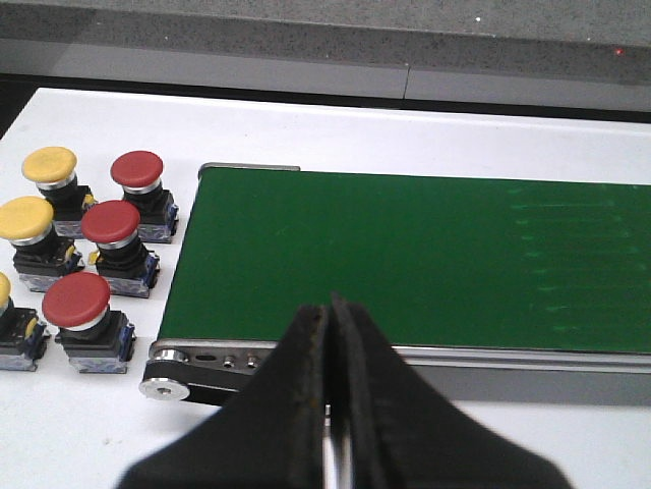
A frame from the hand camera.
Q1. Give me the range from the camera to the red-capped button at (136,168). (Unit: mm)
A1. approximately 374 mm

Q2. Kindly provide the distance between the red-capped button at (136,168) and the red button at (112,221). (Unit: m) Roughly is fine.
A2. approximately 0.05 m

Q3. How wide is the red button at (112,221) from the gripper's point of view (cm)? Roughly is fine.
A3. approximately 4 cm

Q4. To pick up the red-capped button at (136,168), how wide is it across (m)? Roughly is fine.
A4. approximately 0.04 m

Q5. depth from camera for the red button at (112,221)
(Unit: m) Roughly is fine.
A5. approximately 0.34 m

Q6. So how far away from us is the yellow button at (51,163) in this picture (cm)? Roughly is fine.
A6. approximately 37 cm

